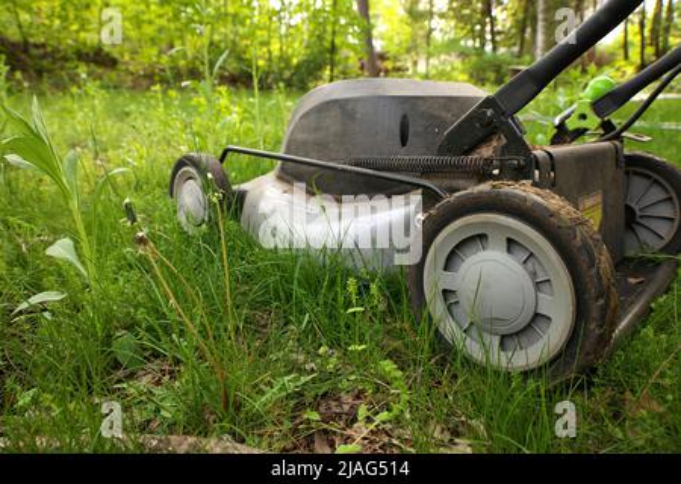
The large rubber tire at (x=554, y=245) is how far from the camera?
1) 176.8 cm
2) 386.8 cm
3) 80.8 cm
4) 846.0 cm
3

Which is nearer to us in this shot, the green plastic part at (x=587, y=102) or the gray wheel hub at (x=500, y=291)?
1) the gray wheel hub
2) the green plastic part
1

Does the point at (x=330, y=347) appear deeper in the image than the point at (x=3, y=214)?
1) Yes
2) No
2

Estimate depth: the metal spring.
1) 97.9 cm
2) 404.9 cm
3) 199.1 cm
1

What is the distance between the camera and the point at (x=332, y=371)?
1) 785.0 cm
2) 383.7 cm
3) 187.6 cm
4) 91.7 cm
4

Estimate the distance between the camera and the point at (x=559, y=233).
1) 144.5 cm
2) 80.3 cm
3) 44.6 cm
2

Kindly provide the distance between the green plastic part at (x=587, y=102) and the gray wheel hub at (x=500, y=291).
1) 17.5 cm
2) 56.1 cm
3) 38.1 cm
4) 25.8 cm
3

